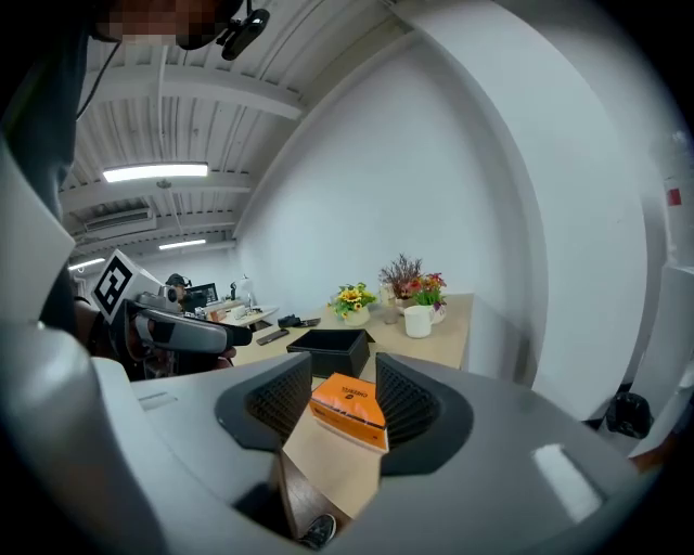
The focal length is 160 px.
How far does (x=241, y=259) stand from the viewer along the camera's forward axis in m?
3.93

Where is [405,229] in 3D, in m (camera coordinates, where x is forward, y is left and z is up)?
(1.020, -0.390, 0.300)

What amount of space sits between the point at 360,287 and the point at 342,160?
116.5 centimetres

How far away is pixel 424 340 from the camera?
476mm

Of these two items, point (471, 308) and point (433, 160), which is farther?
point (433, 160)

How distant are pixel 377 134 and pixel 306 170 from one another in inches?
36.10

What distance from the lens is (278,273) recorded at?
2429 millimetres

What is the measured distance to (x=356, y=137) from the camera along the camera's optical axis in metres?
1.11

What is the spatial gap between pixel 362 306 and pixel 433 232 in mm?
618

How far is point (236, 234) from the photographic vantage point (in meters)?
4.01

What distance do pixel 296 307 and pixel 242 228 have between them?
9.092 feet

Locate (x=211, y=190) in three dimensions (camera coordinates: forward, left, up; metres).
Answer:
(2.097, 2.237, 1.415)

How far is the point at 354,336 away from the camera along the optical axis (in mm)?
473

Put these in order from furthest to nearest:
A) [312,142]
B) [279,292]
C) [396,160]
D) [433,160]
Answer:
[279,292]
[312,142]
[396,160]
[433,160]

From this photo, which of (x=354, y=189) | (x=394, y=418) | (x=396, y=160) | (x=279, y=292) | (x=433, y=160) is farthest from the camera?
(x=279, y=292)

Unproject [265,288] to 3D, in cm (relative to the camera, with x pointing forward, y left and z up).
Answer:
(294.6, 154.9, -27.3)

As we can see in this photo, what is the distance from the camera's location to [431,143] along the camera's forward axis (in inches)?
30.62

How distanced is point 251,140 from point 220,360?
2.77 metres

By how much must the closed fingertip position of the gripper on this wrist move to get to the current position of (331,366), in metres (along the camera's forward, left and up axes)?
(0.271, 0.029, -0.179)

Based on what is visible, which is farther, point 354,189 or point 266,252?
point 266,252

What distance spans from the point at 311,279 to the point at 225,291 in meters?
4.24

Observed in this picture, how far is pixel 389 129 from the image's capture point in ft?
3.03

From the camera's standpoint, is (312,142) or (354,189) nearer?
(354,189)

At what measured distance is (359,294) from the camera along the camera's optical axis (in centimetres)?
73.5

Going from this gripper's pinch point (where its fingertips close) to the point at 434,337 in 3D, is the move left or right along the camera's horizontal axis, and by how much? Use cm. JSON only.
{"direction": "right", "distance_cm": 29.6}

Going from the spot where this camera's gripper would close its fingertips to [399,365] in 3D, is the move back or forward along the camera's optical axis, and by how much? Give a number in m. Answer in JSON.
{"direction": "back", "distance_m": 0.022}

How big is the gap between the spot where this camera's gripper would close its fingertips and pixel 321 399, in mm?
208
